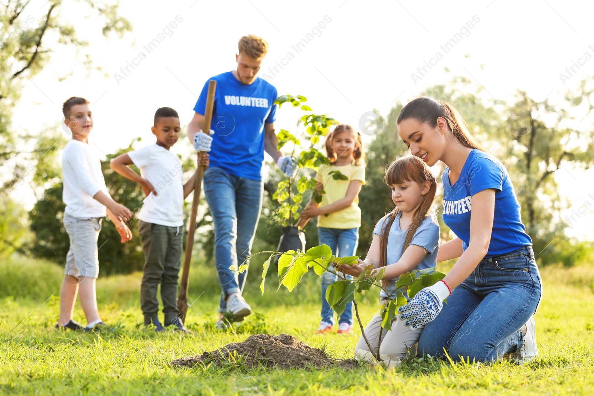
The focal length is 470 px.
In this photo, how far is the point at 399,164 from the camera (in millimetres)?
2900

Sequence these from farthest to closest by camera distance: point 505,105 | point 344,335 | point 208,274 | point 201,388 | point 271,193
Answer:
point 505,105 → point 208,274 → point 271,193 → point 344,335 → point 201,388

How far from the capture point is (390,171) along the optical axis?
2955mm

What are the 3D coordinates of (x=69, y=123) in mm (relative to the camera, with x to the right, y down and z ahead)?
(-2019, -661, 4195)

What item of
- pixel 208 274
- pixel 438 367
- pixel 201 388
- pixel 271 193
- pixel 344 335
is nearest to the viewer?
pixel 201 388

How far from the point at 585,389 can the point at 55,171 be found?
10.0 meters

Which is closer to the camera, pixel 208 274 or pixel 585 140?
pixel 208 274

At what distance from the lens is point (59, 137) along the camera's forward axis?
10336mm

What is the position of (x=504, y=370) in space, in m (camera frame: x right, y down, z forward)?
(1.05, 0.87, 2.39)

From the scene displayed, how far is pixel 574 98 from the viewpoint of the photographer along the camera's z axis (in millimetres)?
12953

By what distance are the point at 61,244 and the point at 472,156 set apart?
11.1 metres

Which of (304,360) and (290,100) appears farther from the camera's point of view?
(290,100)

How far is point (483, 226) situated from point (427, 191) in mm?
466

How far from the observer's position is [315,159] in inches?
169

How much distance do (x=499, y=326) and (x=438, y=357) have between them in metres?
0.38

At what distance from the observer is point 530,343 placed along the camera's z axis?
2.88m

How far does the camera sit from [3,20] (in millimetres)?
8523

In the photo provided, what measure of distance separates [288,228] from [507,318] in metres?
2.20

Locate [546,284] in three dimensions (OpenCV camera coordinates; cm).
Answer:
(462, 161, 876)

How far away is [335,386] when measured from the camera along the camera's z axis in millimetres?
2062

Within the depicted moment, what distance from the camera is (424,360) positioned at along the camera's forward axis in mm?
2625

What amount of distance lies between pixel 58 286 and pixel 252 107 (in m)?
6.59

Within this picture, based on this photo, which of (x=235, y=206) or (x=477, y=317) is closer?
(x=477, y=317)
